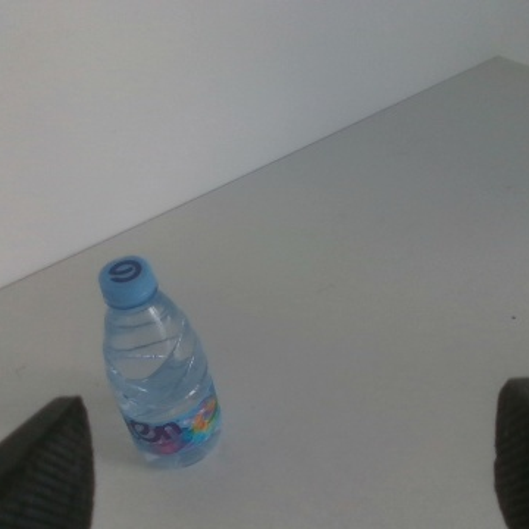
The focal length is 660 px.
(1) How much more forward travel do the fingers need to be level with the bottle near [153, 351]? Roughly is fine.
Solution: 11 inches
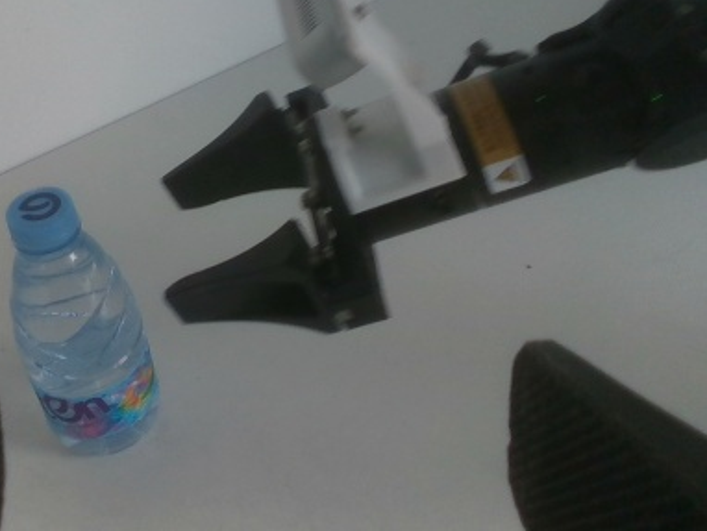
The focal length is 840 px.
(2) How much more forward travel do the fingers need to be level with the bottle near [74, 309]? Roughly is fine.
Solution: 11 inches
